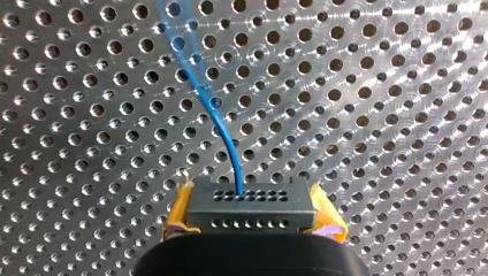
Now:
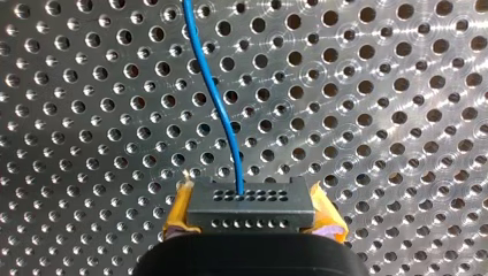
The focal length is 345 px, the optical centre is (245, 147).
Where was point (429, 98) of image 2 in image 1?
[329, 79]
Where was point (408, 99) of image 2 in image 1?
[311, 80]
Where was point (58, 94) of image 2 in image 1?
out of view
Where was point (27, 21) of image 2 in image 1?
out of view
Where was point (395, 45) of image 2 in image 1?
[297, 31]
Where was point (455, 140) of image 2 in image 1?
[353, 117]
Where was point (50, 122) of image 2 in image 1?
out of view
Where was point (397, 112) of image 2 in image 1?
[303, 91]
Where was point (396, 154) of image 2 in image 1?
[304, 130]
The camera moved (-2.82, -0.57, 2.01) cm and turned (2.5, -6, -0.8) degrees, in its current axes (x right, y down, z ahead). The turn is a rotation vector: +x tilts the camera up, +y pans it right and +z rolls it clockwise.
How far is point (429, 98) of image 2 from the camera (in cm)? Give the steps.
In image 1: (329, 79)
Lens distortion: small
Corrected for the turn = (329, 79) rotated by (-2.5, 6, 0.8) degrees = (368, 94)
Disparity in x = 368 - 429 = -61 px
Pixels from centre = 368 - 245 = 123 px
Depth = (focal length * move right - pixels from centre * move ahead) / disparity = (345 * (-2.82) - 123 * 2.01) / (-61) = (-972.9 - 247.23) / (-61) = -1220.13 / (-61) = 20.0 cm
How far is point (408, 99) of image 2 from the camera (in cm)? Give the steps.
In image 1: (311, 80)
Lens distortion: small
Corrected for the turn = (311, 80) rotated by (-2.5, 6, 0.8) degrees = (350, 95)
Disparity in x = 350 - 408 = -58 px
Pixels from centre = 350 - 245 = 105 px
Depth = (focal length * move right - pixels from centre * move ahead) / disparity = (345 * (-2.82) - 105 * 2.01) / (-58) = (-972.9 - 211.05) / (-58) = -1183.95 / (-58) = 20.4 cm
